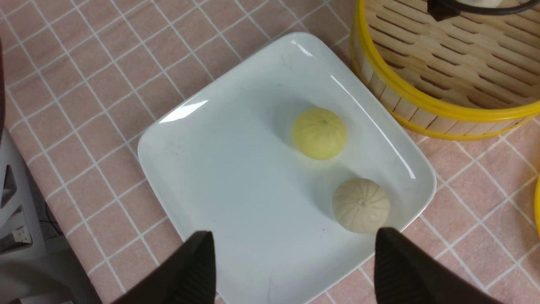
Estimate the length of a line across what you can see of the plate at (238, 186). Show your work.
Physical size ≈ 25.1 cm
Opposite edges: (219, 77), (353, 270)
Size in pixels = √((353 − 219)² + (270 − 77)²) = 235 px
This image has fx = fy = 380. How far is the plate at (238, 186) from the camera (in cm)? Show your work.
Distance = focal length × physical size ÷ size in pixels = 380 × 25.1 ÷ 235 = 40.6 cm
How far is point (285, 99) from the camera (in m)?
0.432
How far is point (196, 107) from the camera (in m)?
0.432
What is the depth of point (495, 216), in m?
0.381
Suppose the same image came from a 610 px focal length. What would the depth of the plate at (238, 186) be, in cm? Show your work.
Distance = focal length × physical size ÷ size in pixels = 610 × 25.1 ÷ 235 = 65.2 cm
